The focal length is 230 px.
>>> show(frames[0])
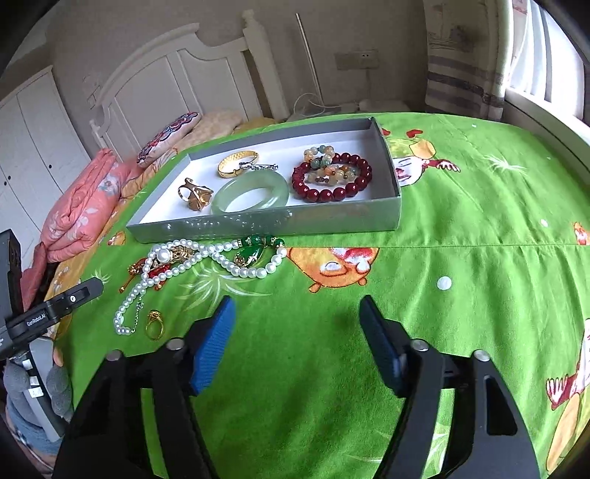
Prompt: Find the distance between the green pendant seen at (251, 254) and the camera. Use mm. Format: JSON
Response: {"result_mm": 173}

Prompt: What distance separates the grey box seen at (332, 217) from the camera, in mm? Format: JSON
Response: {"result_mm": 157}

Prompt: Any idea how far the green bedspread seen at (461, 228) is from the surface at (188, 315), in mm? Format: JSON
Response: {"result_mm": 216}

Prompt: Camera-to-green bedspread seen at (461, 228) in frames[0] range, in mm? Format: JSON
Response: {"result_mm": 139}

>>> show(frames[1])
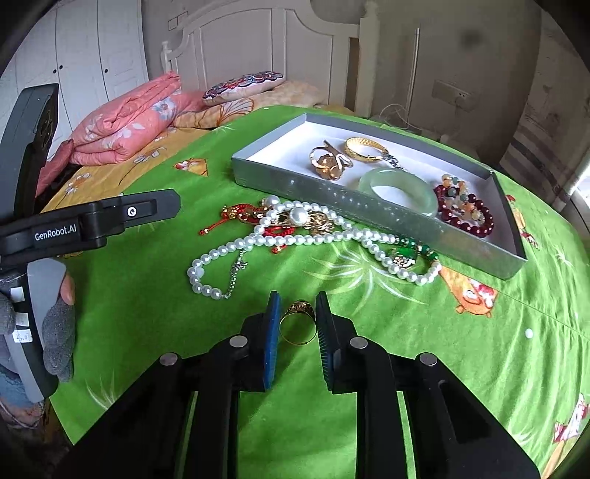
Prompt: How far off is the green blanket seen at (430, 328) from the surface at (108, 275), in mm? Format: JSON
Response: {"result_mm": 256}

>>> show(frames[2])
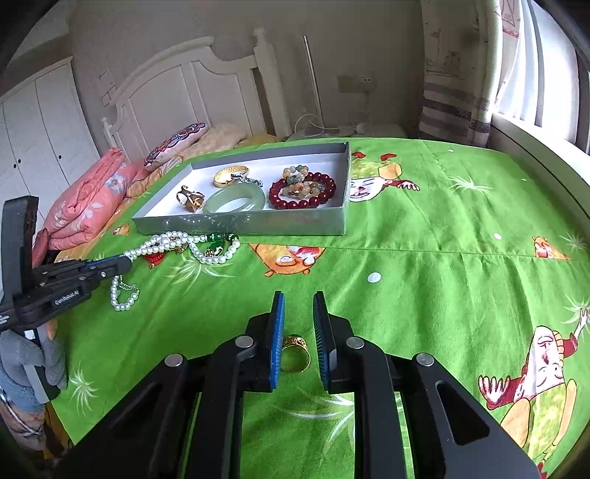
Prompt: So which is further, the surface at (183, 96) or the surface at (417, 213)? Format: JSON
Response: {"result": "surface at (183, 96)"}

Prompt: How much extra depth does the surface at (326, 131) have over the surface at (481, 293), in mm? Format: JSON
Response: {"result_mm": 750}

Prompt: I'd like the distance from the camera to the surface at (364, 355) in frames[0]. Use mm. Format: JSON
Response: {"result_mm": 109}

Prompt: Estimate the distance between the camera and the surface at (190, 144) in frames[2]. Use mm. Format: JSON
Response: {"result_mm": 883}

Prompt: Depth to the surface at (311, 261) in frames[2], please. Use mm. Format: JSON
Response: {"result_mm": 189}

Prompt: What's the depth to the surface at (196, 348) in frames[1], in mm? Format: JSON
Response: {"result_mm": 116}

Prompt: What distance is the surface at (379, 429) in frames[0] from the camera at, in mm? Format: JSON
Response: {"result_mm": 79}

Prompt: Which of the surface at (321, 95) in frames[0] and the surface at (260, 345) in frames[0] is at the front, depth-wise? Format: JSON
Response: {"result": "surface at (260, 345) in frames[0]"}

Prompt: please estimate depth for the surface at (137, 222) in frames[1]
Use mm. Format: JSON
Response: {"result_mm": 104}

